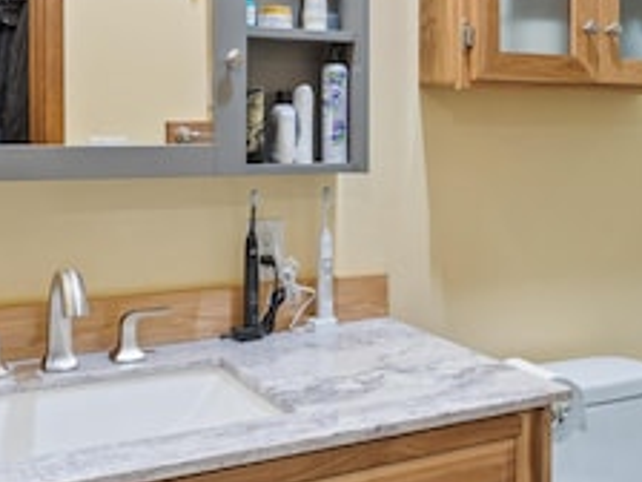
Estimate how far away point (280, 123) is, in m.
1.572
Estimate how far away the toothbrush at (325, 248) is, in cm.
169.5
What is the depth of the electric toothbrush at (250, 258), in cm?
160.3
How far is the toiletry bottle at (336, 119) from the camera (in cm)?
159.7
